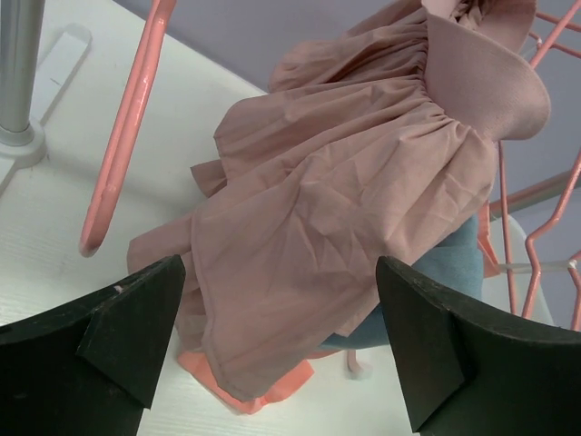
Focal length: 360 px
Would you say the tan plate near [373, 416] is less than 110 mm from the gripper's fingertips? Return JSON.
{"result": null}
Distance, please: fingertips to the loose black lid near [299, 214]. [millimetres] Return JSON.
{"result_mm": null}
